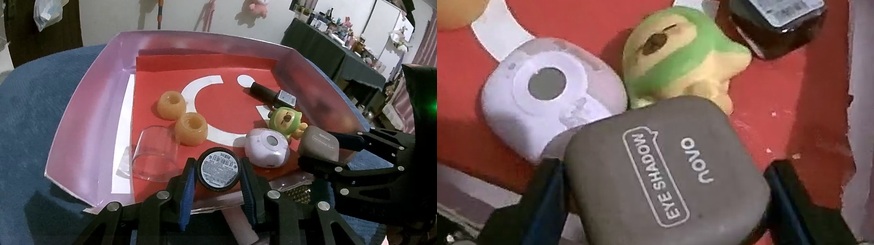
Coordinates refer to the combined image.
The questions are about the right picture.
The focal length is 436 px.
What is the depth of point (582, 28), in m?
0.194
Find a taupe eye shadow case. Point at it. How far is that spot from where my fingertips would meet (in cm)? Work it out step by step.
Where the fingertips would meet: at (668, 179), depth ~ 12.9 cm
Taupe eye shadow case: at (664, 191), depth ~ 10.4 cm
Forward = object depth - fingertip depth = 10.4 - 12.9 = -2.5 cm
Right of the fingertips ~ -0.1 cm
Down from the fingertips ~ -0.4 cm
Distance = sqrt(forward**2 + right**2 + down**2) = sqrt((-2.5)**2 + (-0.1)**2 + (-0.4)**2) = 2.5 cm
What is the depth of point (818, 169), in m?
0.155
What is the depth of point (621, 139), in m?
0.114
